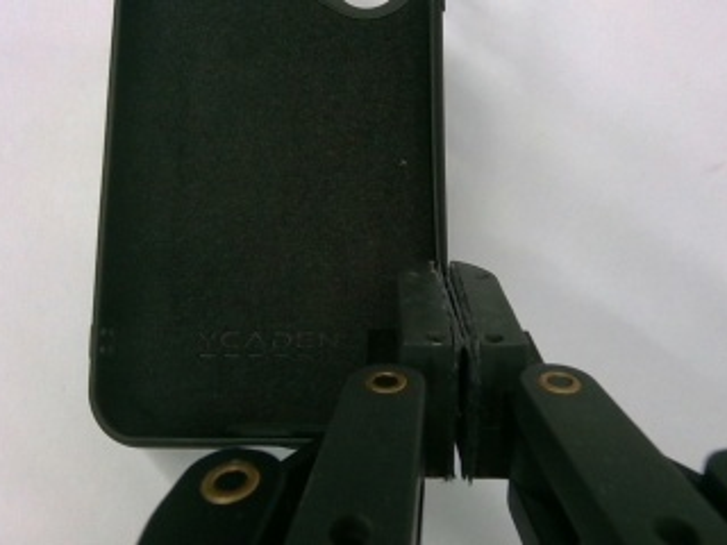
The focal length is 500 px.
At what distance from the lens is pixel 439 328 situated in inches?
2.99

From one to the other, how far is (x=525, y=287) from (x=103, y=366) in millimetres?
106

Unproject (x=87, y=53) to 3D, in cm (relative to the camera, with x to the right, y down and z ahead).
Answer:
(-9.8, -7.8, 18.2)

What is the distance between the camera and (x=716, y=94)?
0.155 meters

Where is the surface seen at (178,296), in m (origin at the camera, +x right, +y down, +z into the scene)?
(-0.034, 0.004, 0.094)

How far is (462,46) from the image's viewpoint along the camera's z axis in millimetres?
171

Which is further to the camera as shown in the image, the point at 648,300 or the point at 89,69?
the point at 89,69

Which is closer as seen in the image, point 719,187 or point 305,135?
point 305,135

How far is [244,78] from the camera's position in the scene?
3.87 inches

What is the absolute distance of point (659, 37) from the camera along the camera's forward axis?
0.541ft

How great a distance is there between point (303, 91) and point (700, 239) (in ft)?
0.402

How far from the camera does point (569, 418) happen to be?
60 millimetres

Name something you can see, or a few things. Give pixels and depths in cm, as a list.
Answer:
- case (271,171): 9.6 cm

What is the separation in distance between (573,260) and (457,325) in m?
0.078

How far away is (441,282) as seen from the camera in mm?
89

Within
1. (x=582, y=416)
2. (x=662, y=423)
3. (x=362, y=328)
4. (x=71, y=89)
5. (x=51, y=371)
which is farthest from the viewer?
(x=71, y=89)

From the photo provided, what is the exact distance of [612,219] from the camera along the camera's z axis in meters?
0.144

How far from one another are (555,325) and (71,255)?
14.5 centimetres
